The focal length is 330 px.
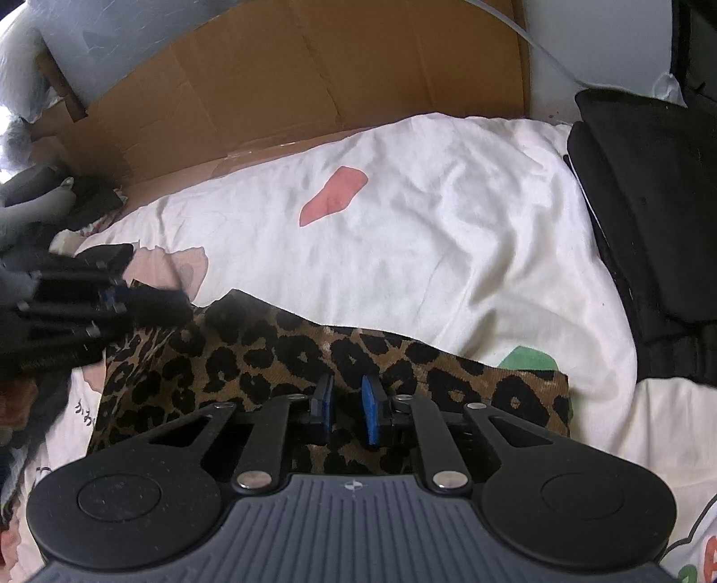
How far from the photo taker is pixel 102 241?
413 millimetres

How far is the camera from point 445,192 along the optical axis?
0.253m

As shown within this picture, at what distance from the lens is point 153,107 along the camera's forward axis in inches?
16.40

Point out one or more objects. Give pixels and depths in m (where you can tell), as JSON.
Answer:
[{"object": "leopard-print garment", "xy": [287, 359]}, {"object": "white bedsheet", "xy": [448, 224], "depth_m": 0.237}]

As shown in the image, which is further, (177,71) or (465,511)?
(177,71)

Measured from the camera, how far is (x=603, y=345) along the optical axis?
15.0cm

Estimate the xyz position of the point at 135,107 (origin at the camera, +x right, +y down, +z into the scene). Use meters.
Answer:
(-0.391, -0.351, 0.421)

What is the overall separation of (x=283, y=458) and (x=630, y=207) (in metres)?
0.249

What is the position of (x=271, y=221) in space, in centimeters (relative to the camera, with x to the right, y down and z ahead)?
(-7.9, -7.9, 30.5)

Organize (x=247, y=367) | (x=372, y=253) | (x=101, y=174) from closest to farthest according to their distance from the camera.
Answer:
(x=247, y=367) < (x=372, y=253) < (x=101, y=174)

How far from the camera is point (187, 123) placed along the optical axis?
44.0 cm

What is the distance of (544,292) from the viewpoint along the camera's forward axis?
185 millimetres

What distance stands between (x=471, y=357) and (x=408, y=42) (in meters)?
0.316

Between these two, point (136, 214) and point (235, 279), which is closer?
point (235, 279)

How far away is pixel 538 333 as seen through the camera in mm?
169

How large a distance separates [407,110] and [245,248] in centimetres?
24.7

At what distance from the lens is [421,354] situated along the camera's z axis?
0.148 m

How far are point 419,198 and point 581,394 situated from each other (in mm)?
190
